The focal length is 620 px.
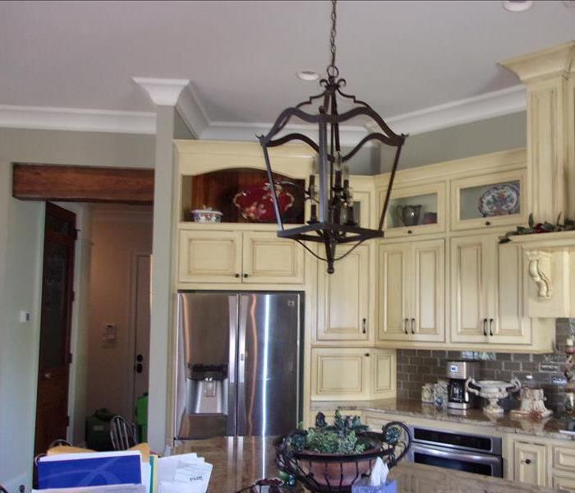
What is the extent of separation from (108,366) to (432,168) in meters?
4.85

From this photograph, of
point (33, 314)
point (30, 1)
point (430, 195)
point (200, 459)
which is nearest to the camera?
point (200, 459)

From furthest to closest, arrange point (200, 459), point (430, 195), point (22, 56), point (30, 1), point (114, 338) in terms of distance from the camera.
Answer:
point (114, 338)
point (430, 195)
point (22, 56)
point (30, 1)
point (200, 459)

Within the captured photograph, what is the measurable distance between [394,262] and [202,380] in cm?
152

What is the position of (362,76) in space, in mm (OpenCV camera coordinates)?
(445, -1003, 3646)

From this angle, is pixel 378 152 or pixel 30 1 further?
pixel 378 152

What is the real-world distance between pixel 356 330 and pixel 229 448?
5.51 feet

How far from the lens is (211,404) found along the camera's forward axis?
3.86 metres

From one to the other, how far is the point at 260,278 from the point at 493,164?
1.63 m

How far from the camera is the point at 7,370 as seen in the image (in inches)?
180

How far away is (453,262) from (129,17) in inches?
93.9

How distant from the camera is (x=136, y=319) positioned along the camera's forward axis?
7359 millimetres

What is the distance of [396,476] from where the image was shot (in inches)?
85.8

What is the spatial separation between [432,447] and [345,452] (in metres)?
2.12

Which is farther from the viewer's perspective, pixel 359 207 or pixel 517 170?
pixel 359 207

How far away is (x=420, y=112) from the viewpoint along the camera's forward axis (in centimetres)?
425

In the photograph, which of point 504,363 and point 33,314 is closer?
point 504,363

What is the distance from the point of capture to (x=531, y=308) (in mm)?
3412

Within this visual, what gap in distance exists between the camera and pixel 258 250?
161 inches

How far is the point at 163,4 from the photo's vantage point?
9.14 feet

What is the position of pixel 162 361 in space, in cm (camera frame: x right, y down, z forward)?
(-78, 72, 385)

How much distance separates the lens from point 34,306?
495cm

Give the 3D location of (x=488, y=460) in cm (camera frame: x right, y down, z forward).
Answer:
(111, 118, 340)
